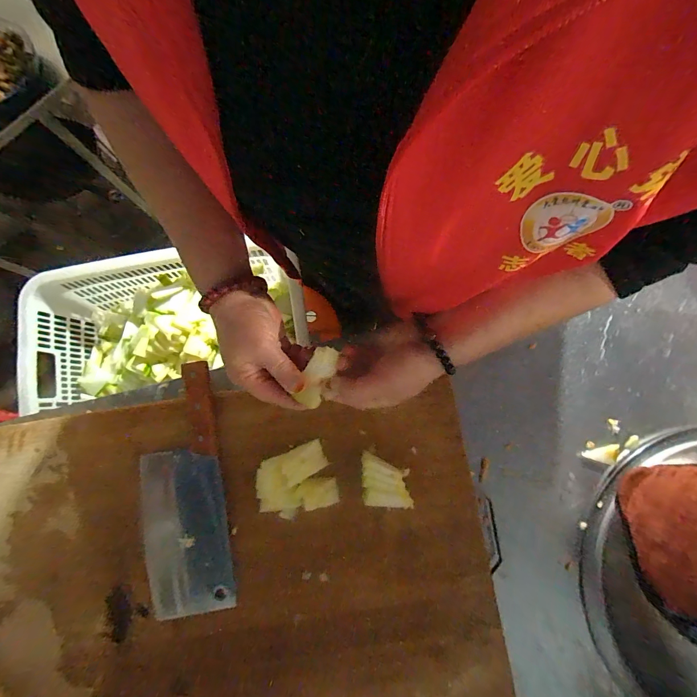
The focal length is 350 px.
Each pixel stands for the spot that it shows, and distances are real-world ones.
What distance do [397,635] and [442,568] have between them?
8.9 cm

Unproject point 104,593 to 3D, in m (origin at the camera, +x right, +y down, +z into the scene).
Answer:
(-0.301, 0.302, 0.425)

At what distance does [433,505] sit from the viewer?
1.380 ft

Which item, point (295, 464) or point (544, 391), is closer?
point (295, 464)

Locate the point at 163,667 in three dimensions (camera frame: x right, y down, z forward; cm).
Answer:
(-21.5, 37.1, 40.1)

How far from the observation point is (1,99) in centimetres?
71.2

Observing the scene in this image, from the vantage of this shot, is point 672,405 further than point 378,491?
Yes

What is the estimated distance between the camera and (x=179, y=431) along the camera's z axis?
43.9 centimetres

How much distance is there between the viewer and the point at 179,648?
0.407m

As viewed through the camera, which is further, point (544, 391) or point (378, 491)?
point (544, 391)

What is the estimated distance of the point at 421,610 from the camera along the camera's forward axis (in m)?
0.394

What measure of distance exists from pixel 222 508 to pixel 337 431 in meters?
0.172

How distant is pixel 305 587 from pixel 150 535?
20.1 cm

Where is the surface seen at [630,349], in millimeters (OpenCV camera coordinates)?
(387, 2, 473)

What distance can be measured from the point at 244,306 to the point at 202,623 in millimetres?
389

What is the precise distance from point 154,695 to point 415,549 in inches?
13.35

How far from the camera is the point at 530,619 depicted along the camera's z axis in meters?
0.405

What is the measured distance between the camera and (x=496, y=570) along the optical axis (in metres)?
0.418

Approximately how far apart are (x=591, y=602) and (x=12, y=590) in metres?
0.699

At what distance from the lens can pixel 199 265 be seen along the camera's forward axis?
301 mm

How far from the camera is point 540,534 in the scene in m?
0.432
